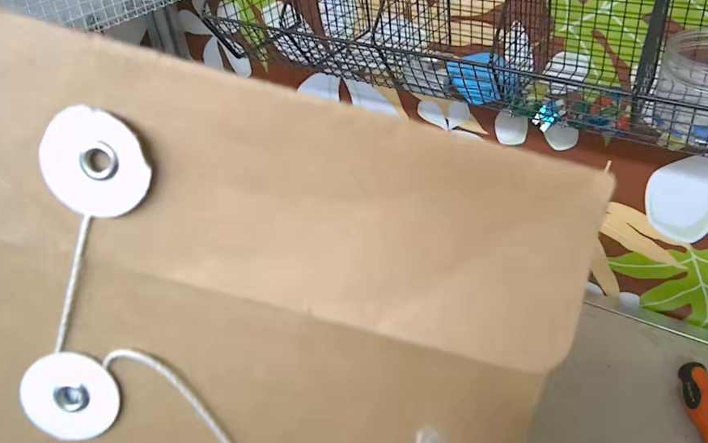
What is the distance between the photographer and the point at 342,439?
141 millimetres

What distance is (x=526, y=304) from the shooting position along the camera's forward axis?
4.82 inches

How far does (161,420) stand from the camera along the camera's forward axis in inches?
5.88

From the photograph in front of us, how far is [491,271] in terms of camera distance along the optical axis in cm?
12.2

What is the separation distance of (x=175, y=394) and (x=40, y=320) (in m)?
0.037

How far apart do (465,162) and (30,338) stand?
0.115m

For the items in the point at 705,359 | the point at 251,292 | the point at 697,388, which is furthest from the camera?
the point at 705,359

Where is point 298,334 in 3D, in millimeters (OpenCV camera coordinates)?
(-12, 25, 136)

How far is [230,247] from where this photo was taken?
0.134m

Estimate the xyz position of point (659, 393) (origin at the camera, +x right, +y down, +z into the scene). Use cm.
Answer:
(32.2, 16.6, 54.4)

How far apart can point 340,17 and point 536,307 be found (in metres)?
0.629

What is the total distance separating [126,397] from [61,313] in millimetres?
25

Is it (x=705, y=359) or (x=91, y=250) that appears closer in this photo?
(x=91, y=250)

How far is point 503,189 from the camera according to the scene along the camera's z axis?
0.117 metres

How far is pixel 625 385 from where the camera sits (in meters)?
0.556

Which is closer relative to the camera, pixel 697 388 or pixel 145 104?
pixel 145 104

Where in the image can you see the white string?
[210, 419]

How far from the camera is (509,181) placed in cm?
11.6
